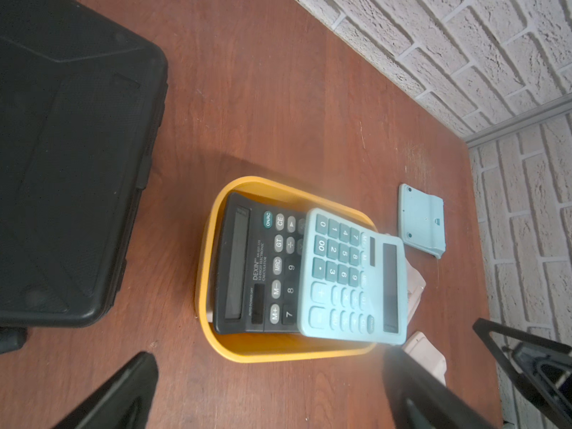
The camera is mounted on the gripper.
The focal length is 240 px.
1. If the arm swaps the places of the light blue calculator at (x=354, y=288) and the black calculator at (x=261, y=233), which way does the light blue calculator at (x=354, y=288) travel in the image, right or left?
left
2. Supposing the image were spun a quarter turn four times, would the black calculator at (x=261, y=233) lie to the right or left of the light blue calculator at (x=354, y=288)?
left
